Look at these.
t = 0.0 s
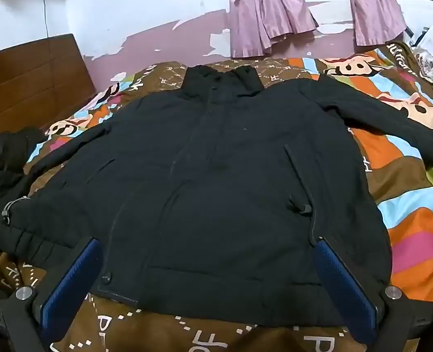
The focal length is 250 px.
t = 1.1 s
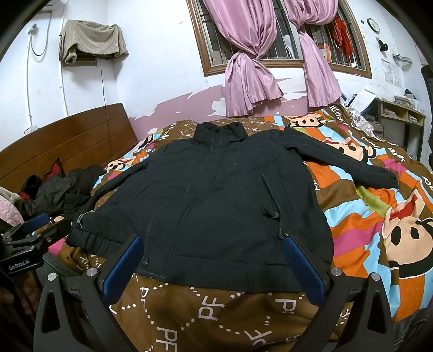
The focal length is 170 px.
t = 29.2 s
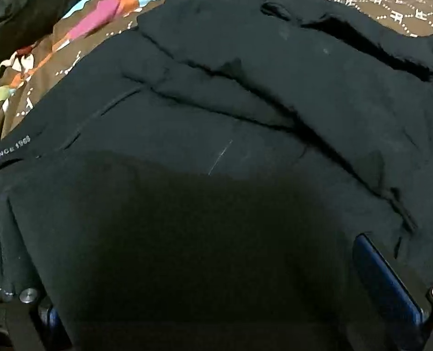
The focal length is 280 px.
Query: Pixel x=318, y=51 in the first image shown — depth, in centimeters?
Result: 126.7 cm
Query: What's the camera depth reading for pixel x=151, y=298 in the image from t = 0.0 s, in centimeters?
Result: 21.9 cm
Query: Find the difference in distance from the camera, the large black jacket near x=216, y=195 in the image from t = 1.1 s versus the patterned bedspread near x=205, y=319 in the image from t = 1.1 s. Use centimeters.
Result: 19.3 cm
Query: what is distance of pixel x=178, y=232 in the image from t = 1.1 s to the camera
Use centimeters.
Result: 27.0 cm
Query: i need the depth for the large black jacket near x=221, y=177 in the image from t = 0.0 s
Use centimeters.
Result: 34.9 cm
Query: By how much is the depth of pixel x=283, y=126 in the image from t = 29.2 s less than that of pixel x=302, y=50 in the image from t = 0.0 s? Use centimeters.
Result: 103.9 cm
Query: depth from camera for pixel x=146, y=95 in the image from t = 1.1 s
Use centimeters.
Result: 138.9 cm
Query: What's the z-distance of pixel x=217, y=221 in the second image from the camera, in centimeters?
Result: 28.1 cm
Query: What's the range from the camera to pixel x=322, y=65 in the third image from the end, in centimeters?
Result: 106.0 cm
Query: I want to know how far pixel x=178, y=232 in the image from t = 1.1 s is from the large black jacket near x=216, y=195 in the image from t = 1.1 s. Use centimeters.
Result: 12.0 cm
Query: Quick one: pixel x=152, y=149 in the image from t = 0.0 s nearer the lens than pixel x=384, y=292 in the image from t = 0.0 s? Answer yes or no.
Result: No
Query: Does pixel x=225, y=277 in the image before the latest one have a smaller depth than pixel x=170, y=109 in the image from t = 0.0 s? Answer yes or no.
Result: Yes
